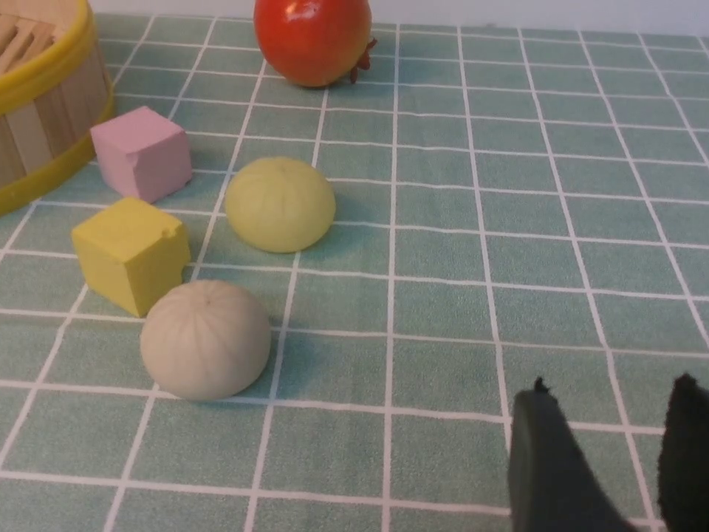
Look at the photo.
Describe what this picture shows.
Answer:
A green surface with a white grid holds two bun-shaped objects, a pink block, a yellow block, a round red fruit-like object and part of a round container, with dark gripper fingers at the lower right.
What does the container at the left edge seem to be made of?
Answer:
It seems to be made of bamboo or wood strips.
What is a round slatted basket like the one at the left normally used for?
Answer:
Steaming or holding food
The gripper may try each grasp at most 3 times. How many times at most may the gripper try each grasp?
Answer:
3 times
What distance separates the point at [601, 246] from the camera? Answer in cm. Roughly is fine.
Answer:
35 centimeters
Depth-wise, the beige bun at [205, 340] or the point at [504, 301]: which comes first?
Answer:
the beige bun at [205, 340]
